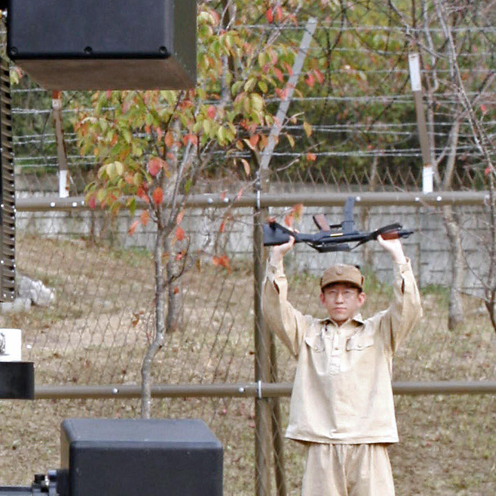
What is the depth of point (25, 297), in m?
19.52
